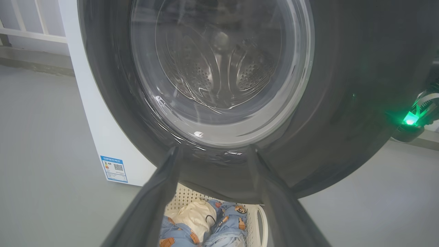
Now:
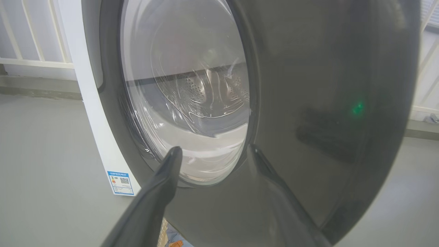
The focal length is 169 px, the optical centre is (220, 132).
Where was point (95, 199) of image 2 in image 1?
[87, 184]
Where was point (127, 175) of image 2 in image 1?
[121, 161]
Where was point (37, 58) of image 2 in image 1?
[41, 31]
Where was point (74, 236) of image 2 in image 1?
[62, 221]
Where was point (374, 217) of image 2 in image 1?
[378, 228]
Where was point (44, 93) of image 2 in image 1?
[45, 68]
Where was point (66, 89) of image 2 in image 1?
[68, 65]
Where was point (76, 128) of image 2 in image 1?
[76, 107]
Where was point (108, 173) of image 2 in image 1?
[101, 157]
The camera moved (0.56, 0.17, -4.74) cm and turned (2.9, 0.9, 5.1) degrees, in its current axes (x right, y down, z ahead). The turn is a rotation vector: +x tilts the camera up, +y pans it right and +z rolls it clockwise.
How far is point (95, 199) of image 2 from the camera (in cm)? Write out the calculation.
In image 1: (87, 184)
Lens distortion: small
With the camera's turn undone = (87, 184) rotated by (-2.9, -0.9, -5.1) degrees = (86, 206)
Shift in x = 86 − 95 = -9 px, too small to triangulate
Estimated depth ≈ 57.9 cm
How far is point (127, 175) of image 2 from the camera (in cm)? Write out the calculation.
In image 1: (121, 161)
Lens distortion: small
With the camera's turn undone = (121, 161) rotated by (-2.9, -0.9, -5.1) degrees = (120, 179)
Shift in x = 120 − 127 = -7 px, too small to triangulate
Estimated depth ≈ 52.6 cm
